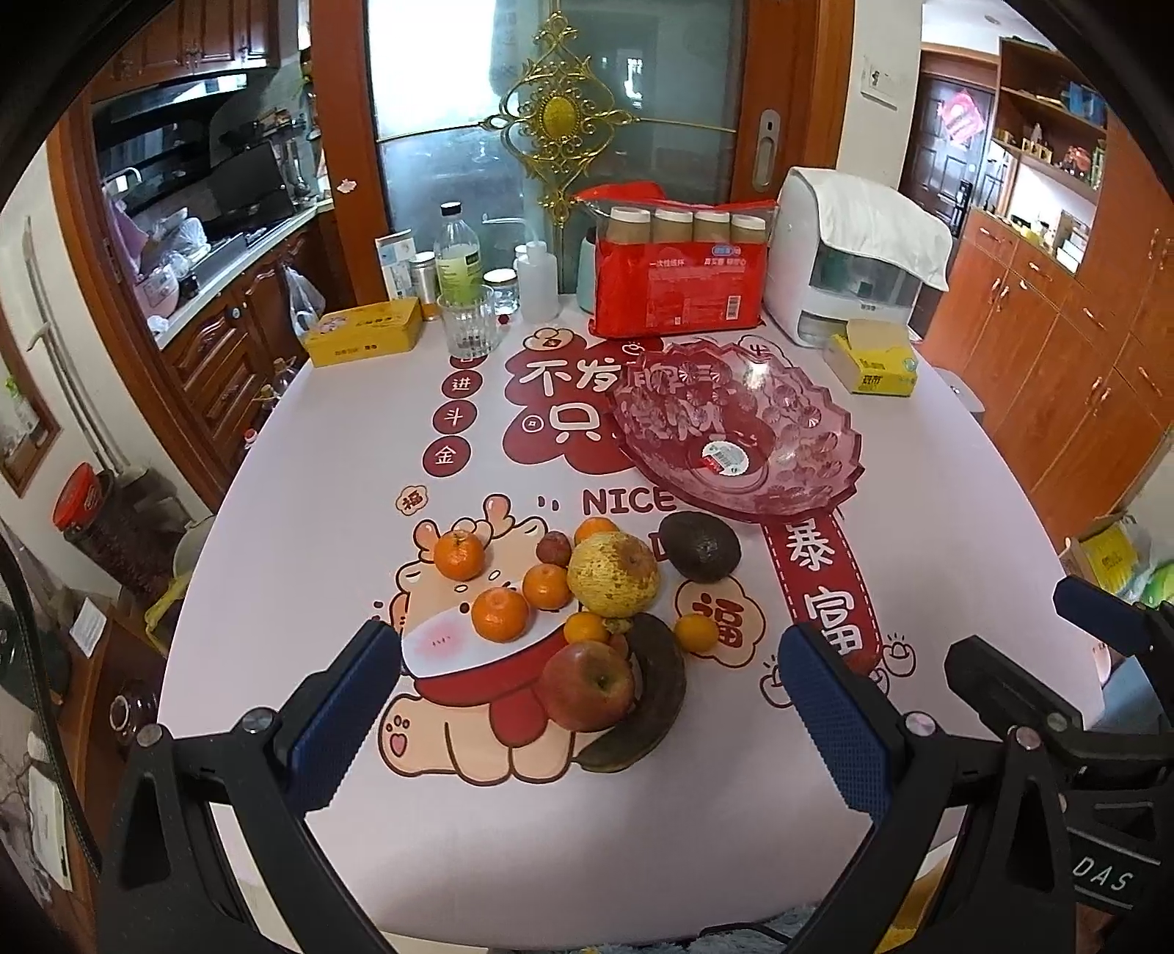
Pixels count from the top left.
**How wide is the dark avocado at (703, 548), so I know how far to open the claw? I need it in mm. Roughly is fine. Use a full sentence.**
The breadth of the dark avocado at (703, 548) is about 67mm.

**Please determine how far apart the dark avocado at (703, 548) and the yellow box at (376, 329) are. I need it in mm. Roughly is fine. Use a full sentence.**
As the crow flies, the dark avocado at (703, 548) to the yellow box at (376, 329) is 562mm.

